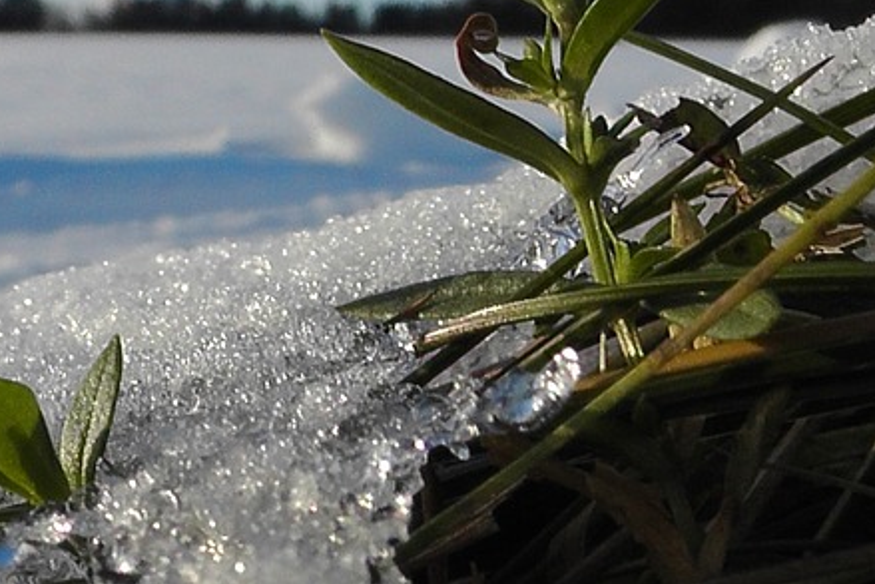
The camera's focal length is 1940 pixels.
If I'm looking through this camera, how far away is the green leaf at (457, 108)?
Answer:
19.6 centimeters
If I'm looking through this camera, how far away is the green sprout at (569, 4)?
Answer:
19.9 centimeters
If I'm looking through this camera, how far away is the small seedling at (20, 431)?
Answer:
19.2 centimeters
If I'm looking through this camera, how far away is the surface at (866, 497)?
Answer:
19.0 centimeters
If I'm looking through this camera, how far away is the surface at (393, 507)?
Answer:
18.1 centimeters
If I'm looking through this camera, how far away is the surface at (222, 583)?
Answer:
17.6 centimeters
